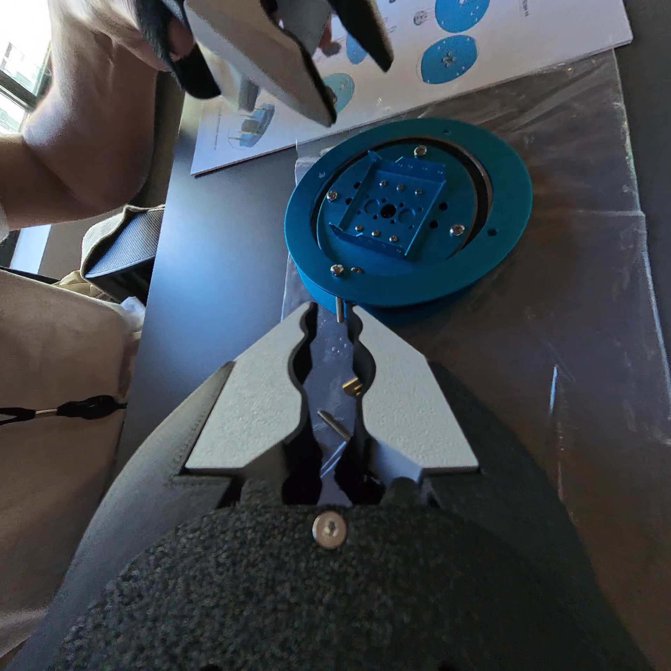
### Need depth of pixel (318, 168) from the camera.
Approximately 166mm.

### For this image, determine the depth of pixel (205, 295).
Approximately 204mm.

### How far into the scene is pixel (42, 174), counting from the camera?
Approximately 262mm.

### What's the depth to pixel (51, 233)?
Approximately 1185mm.

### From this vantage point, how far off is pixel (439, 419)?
Approximately 74mm.

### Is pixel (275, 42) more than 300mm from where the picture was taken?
No.

